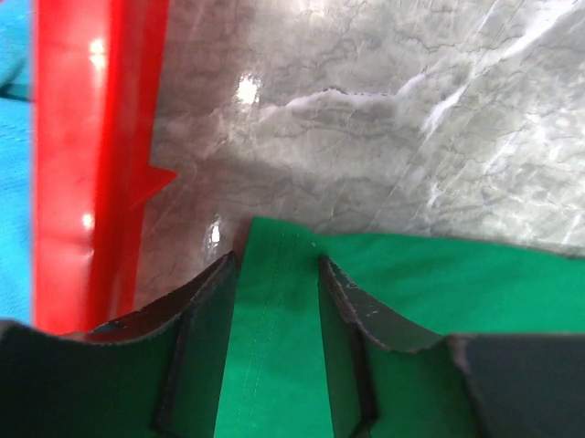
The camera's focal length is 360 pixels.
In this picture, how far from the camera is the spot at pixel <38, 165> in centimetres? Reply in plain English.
Roughly 6.4 cm.
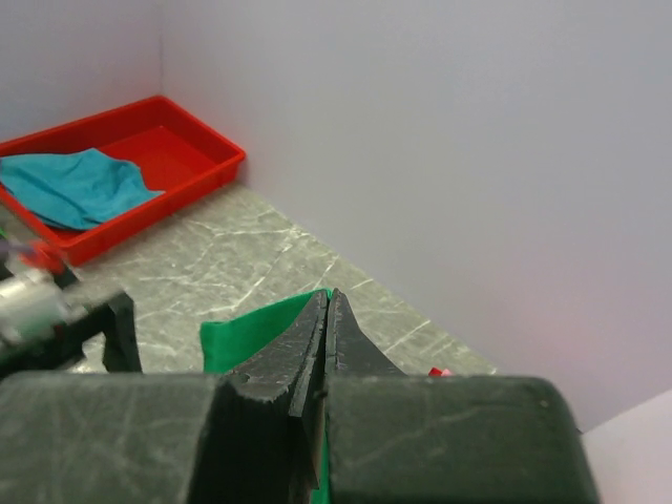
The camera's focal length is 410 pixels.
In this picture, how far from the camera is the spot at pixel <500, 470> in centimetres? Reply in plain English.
Roughly 2.9 cm.
